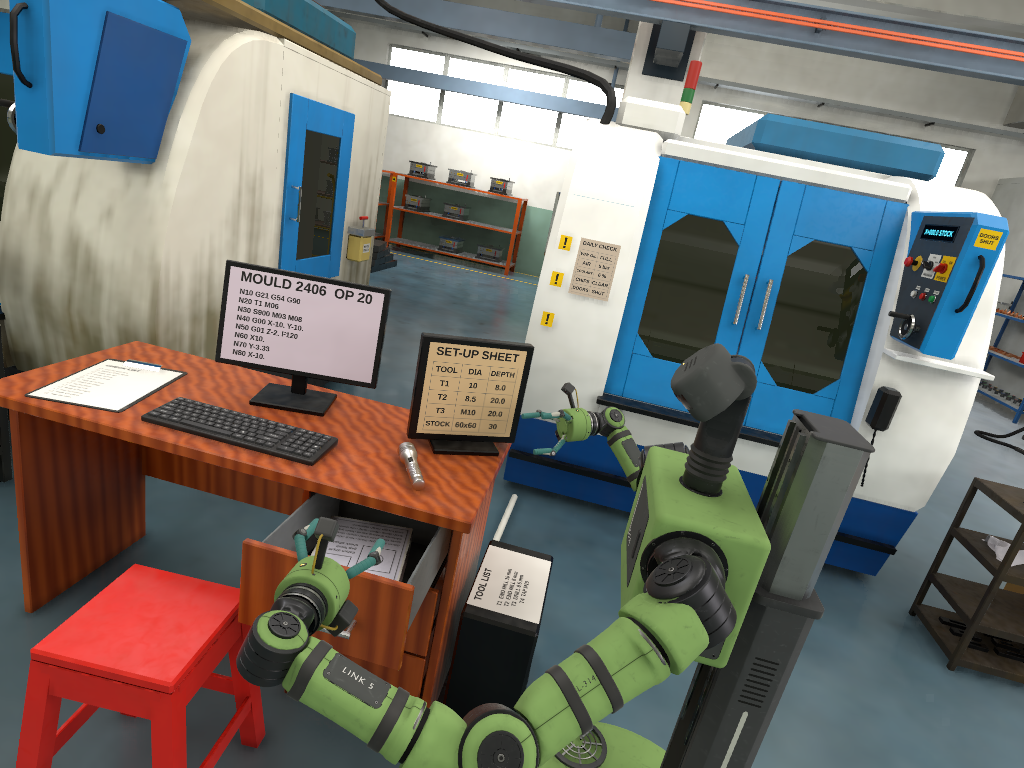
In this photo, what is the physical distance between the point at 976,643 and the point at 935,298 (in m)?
1.354

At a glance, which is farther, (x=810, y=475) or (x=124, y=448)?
(x=124, y=448)

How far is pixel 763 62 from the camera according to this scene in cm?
870.6

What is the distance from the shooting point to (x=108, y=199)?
2032 mm

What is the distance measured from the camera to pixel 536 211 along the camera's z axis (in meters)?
9.851

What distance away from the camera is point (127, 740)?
140.9cm

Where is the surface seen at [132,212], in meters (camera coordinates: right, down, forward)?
(-1.281, -0.579, 2.023)

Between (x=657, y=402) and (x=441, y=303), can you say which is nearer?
(x=657, y=402)

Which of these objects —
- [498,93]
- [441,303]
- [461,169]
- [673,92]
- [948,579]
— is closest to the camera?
[948,579]

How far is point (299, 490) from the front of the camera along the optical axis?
1908 mm

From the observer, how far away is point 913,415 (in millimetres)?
2403

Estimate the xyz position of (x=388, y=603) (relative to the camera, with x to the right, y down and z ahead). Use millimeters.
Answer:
(-230, 409, 1117)

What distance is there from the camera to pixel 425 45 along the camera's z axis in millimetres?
9441

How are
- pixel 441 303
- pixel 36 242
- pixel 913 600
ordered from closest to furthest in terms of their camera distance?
pixel 36 242, pixel 913 600, pixel 441 303

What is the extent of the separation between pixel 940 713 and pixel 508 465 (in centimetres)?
183.8

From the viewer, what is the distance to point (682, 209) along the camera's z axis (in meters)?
2.604

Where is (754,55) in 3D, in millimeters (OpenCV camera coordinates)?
(3522, -4771, 8701)

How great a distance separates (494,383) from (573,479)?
1.361 meters

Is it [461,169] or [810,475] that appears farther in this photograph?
[461,169]

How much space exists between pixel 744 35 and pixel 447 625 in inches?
156.38

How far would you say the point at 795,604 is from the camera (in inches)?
35.82

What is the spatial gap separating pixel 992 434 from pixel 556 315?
17.922ft

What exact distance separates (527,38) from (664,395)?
3964 millimetres
